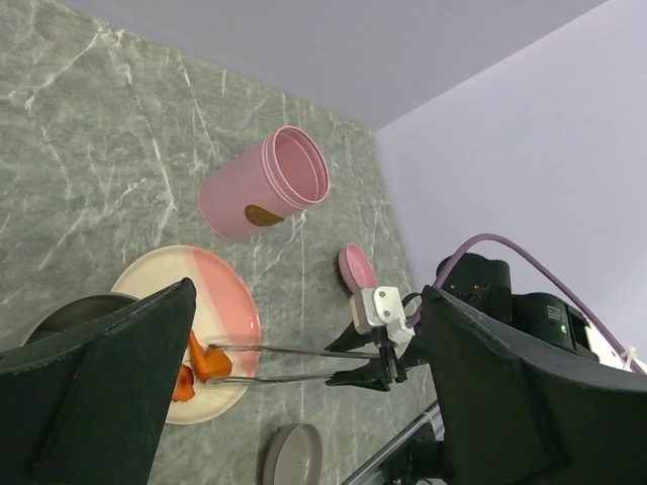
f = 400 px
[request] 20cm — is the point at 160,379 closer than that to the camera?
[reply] yes
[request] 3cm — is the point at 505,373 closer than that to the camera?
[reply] no
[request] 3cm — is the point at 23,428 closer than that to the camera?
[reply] no
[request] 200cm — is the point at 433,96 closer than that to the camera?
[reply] yes
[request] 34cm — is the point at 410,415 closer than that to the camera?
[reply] no
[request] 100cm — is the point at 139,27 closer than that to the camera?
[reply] yes
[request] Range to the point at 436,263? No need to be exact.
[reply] The depth is 101cm.
